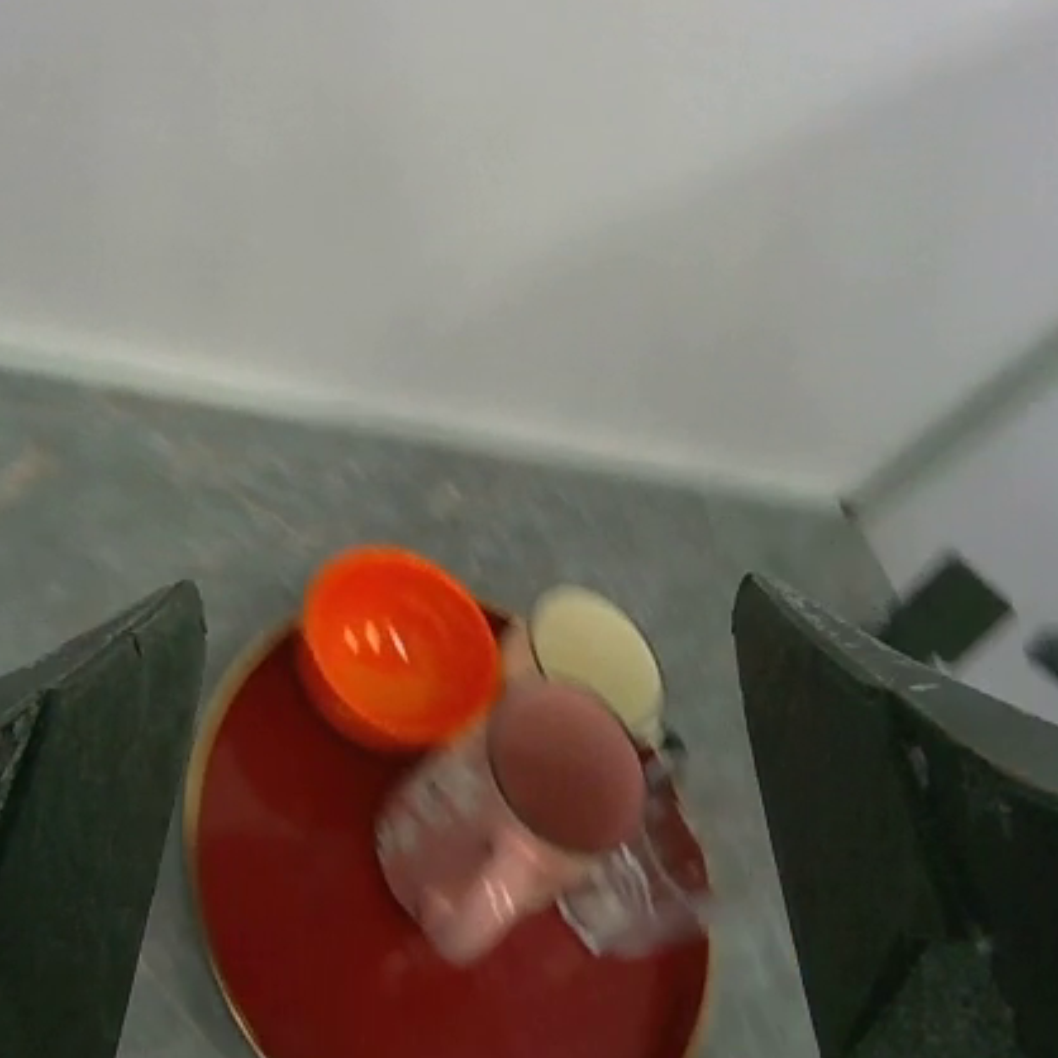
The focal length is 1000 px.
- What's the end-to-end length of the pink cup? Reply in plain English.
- I'd put the pink cup at 13.6 centimetres.
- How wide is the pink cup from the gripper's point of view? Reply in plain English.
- 7.6 centimetres, roughly.
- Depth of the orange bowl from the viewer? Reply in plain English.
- About 54.2 centimetres from the camera.
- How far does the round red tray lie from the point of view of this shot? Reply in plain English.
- About 44.4 centimetres.
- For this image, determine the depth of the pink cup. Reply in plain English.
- I'd estimate 41.1 centimetres.
